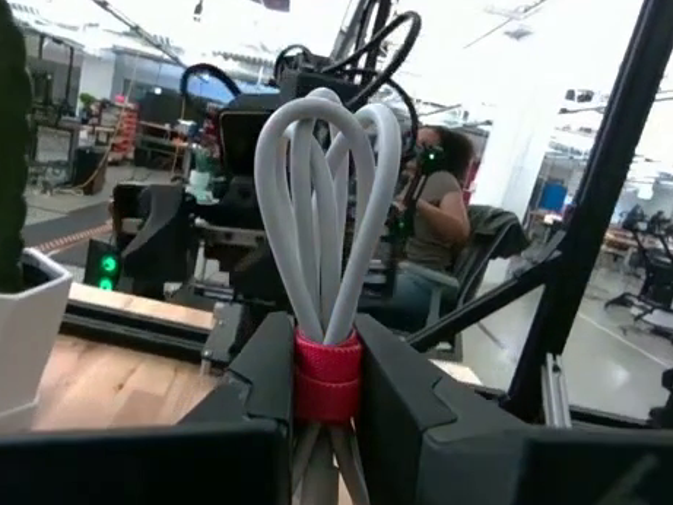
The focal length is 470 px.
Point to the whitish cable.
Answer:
[323,224]

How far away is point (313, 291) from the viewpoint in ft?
0.317

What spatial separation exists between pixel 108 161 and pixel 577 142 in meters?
4.633

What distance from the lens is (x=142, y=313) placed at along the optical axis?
0.665m

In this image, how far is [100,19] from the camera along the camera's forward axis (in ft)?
15.118

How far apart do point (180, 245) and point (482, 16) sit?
518.0 centimetres

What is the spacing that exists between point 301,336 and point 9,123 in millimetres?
370

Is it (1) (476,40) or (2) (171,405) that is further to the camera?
(1) (476,40)

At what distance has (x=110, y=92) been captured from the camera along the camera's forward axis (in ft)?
15.596

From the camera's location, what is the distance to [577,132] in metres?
4.505

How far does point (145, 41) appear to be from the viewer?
15.327 feet

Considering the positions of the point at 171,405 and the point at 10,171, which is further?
the point at 171,405

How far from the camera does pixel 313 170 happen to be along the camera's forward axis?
0.100 metres

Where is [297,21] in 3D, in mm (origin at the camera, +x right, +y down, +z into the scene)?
(-408, -2333, 4754)

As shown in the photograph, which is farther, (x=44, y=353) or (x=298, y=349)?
(x=44, y=353)

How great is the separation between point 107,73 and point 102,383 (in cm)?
515.2

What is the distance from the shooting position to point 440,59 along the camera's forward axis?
482.4 centimetres

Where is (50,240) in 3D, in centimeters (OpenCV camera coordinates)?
(-210.3, -9.2, 327.1)
